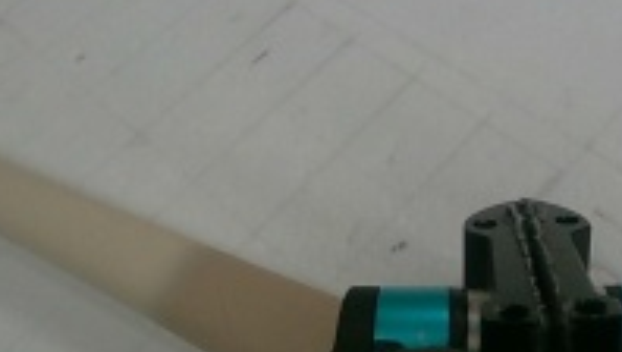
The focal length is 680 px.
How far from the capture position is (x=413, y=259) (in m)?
0.123

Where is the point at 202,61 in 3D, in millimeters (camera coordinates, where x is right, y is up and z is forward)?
(-23, 25, 164)

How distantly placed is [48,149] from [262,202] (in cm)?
5.2

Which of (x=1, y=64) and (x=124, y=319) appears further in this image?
(x=1, y=64)

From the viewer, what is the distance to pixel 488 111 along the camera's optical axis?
136 millimetres

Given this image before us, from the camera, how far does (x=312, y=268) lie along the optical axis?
0.420 ft

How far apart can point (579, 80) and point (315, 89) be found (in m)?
0.056

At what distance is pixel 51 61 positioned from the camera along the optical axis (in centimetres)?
17.6

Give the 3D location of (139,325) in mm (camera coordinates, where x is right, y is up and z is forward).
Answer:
(-31, -28, 132)

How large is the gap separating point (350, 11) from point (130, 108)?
53 millimetres

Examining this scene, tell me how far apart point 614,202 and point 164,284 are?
8.5cm

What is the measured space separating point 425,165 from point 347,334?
5.6 cm

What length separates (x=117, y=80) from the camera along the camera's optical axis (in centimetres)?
16.7

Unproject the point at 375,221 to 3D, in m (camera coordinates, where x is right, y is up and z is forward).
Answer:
(0.013, -0.009, 0.130)

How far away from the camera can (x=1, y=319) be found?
0.460 ft

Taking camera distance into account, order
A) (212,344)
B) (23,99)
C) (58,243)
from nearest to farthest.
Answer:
1. (212,344)
2. (58,243)
3. (23,99)

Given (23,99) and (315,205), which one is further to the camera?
(23,99)

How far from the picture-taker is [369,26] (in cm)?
15.7

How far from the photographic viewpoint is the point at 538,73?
0.138 meters

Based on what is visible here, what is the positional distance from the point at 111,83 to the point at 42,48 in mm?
23

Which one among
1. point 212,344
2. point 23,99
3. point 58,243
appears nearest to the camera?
point 212,344

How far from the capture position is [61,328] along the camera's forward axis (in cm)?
13.6

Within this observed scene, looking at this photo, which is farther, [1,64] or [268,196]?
[1,64]
